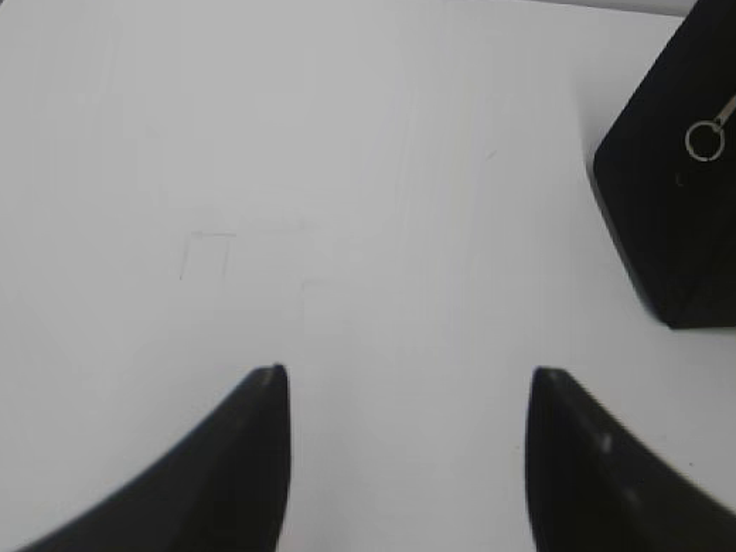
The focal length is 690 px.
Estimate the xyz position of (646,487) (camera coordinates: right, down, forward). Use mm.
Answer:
(32, 24, 81)

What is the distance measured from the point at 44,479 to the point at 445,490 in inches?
7.96

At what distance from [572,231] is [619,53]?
0.256 metres

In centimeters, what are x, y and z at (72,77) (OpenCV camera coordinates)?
(-23.8, -16.1, 56.8)

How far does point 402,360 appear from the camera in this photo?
1.378ft

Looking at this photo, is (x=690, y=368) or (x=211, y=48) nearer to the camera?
(x=690, y=368)

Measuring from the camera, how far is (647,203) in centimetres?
45.4

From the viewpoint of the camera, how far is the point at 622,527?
0.076 m

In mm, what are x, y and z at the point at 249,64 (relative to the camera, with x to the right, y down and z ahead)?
(-102, -182, 595)

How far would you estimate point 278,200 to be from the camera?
1.627ft

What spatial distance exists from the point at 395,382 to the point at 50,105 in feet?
1.151

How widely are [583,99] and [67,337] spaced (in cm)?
44.8

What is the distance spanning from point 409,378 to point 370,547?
97 millimetres

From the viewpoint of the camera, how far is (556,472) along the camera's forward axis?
3.99 inches

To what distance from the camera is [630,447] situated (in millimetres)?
91

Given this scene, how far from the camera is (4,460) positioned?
1.215 ft

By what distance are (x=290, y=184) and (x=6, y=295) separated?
19.3cm

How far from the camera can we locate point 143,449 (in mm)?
377

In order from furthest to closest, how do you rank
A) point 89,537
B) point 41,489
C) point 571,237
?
point 571,237, point 41,489, point 89,537

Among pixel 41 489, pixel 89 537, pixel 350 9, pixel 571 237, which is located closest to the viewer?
pixel 89 537

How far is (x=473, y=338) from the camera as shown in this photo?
0.432m

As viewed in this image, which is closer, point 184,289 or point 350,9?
point 184,289
